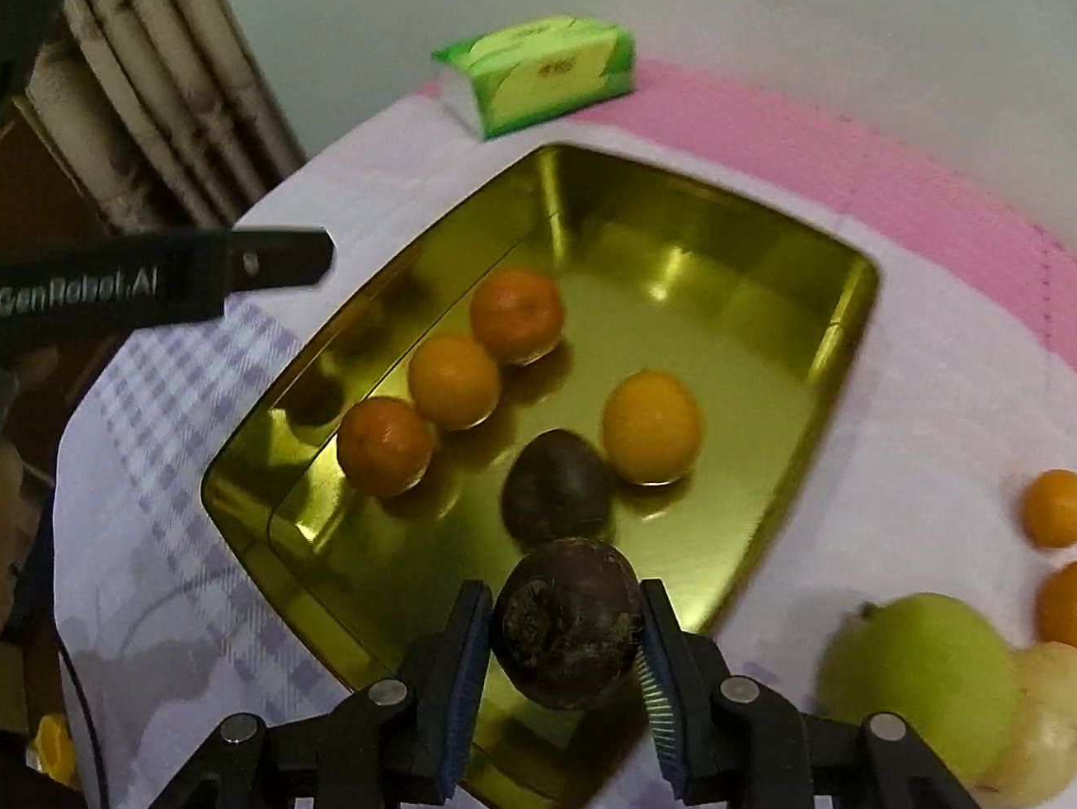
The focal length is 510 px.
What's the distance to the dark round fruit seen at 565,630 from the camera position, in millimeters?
96 mm
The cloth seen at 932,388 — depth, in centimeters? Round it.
19 cm
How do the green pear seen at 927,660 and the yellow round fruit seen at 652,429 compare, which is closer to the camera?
the green pear
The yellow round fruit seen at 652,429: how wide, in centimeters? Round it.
3 cm
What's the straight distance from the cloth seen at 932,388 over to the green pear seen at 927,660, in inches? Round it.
6 in
